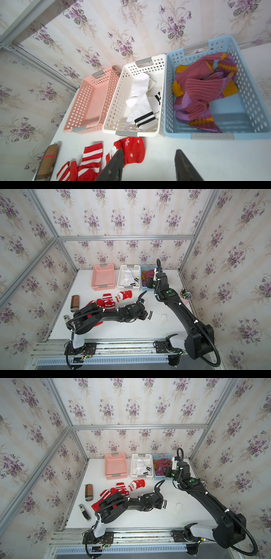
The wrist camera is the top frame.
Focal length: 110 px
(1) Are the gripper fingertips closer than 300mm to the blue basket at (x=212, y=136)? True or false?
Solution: true
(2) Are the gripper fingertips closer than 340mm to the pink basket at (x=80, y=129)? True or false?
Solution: false
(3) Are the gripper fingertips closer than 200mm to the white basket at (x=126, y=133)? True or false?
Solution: false
